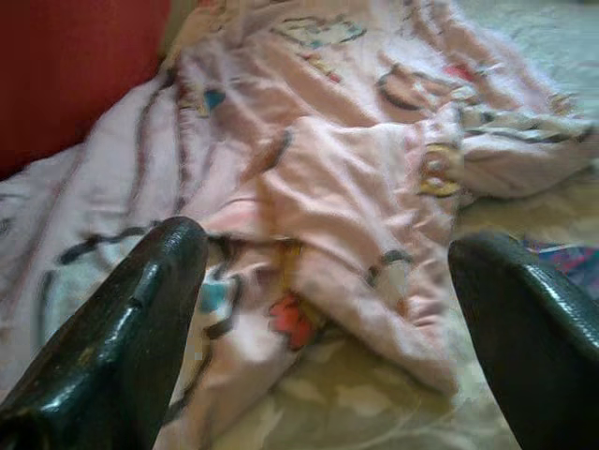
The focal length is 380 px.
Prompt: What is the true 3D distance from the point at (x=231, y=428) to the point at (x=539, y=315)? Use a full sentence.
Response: The vector from the point at (x=231, y=428) to the point at (x=539, y=315) has a length of 27.1 cm.

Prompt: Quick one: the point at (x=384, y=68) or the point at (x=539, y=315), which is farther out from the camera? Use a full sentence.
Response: Seen from the camera, of the point at (x=539, y=315) and the point at (x=384, y=68) the further one is the point at (x=384, y=68).

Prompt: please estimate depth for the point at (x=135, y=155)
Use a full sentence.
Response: Seen from the camera, the point at (x=135, y=155) lies at a depth of 42.0 cm.

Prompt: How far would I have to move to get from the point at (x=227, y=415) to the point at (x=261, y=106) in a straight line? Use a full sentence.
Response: The straight-line distance between the point at (x=227, y=415) and the point at (x=261, y=106) is 44.5 cm.

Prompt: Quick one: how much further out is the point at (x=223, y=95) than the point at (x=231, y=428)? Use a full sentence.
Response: From the viewpoint, the point at (x=223, y=95) is farther than the point at (x=231, y=428) by approximately 31.1 cm.

